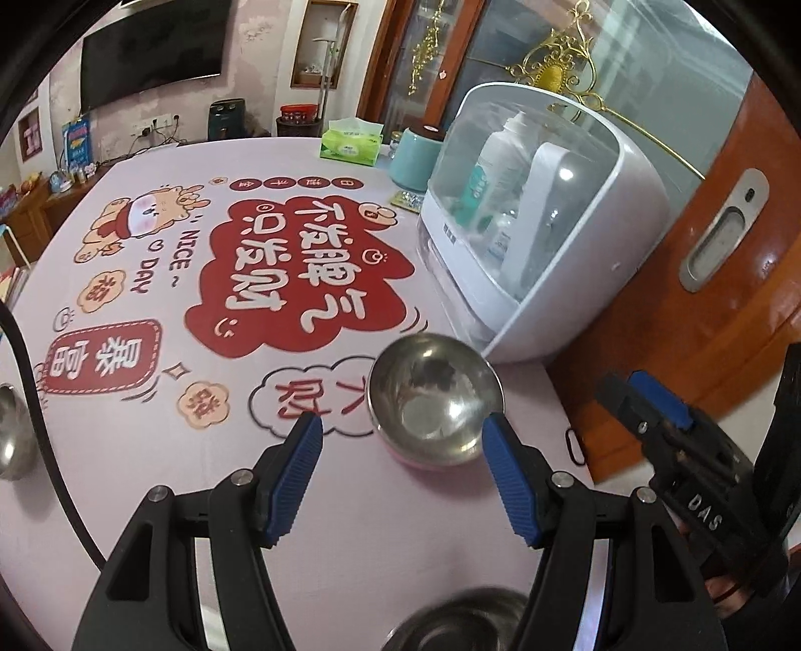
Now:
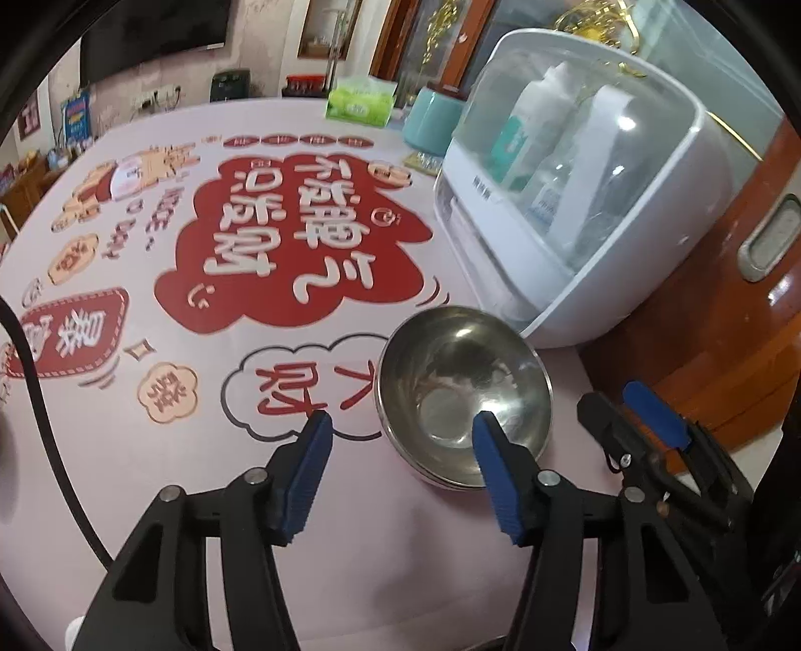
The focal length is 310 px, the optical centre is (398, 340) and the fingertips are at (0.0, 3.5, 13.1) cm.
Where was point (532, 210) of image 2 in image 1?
[490, 249]
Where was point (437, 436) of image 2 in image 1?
[414, 432]
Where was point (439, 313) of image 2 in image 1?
[410, 339]
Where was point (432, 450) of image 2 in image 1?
[413, 442]
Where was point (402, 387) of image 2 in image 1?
[386, 396]
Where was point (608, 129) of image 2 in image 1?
[545, 180]
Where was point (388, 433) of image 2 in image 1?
[379, 431]
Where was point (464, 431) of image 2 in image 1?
[436, 428]
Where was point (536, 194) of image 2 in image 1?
[493, 235]
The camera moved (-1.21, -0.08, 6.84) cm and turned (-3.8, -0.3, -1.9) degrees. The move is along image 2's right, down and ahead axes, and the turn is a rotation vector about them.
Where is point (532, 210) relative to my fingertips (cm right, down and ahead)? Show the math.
In image 1: (490, 249)
Lens distortion: too large to triangulate
Depth by eye ≈ 22.4 cm
Right of the camera ≈ 11.2 cm
Down from the camera ≈ -10.9 cm
From the fingertips = (right, down, depth) - fingertips = (11.2, -10.9, 22.4) - (0.0, 3.5, 13.1) = (11.2, -14.4, 9.3) cm
Would closing now pinch that exact spot? no
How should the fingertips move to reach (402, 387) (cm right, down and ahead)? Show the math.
In image 1: (386, 396)
Lens distortion: small
With the camera's turn undone = (386, 396) rotated by (3.8, 0.3, 1.9) degrees = (386, 375)
Shift in x = 386 - 402 = -16 px
Pixels from centre = 386 - 398 = -12 px
Depth = (focal length · move right - pixels from centre · move ahead) / shift = (310 · (-1.21) - (-12) · 6.84) / (-16) = (-375.1 - (-82.08)) / (-16) = -293.02 / (-16) = 18.3 cm
Right of the camera = (x - centre x) · depth / focal length = (402 - 398) · 18.3 / 310 = 0.2 cm
Down from the camera = (y - centre y) · depth / focal length = (387 - 340) · 18.3 / 310 = 2.8 cm
From the fingertips = (right, down, depth) - fingertips = (0.2, 2.8, 18.3) - (0.0, 3.5, 13.1) = (0.2, -0.7, 5.2) cm
Would closing now pinch that exact spot? no
